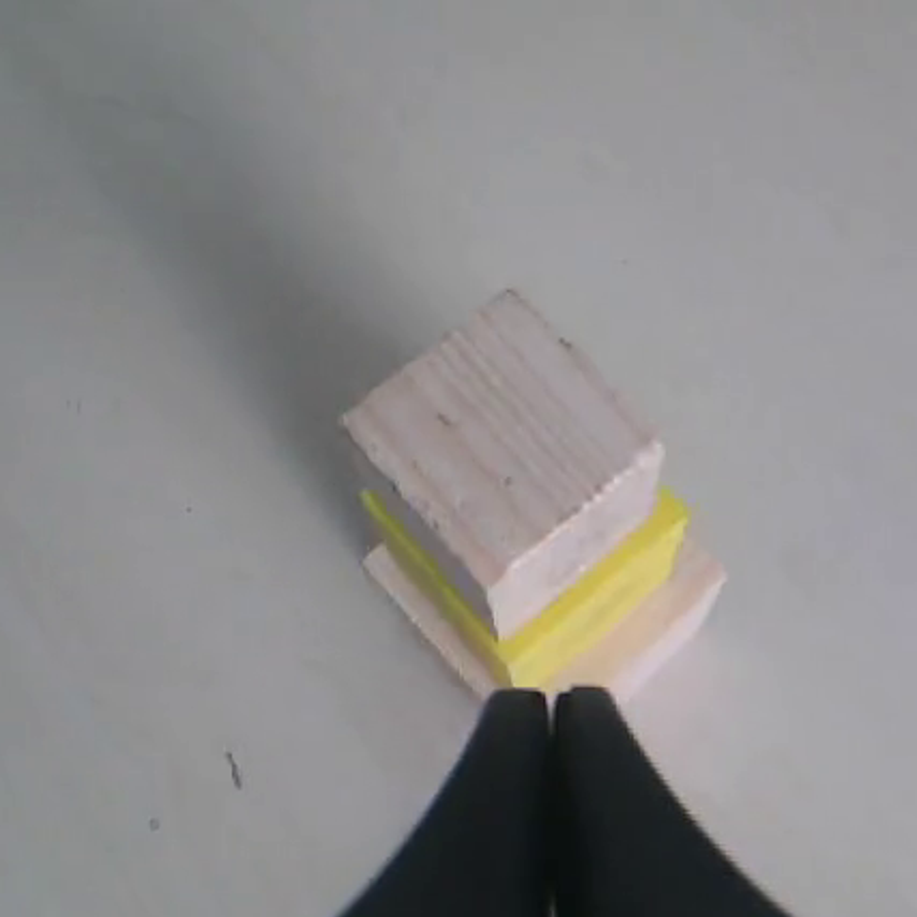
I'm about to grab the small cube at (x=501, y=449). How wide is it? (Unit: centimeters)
5.0 centimeters
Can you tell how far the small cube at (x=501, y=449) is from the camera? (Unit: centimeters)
21.0 centimeters
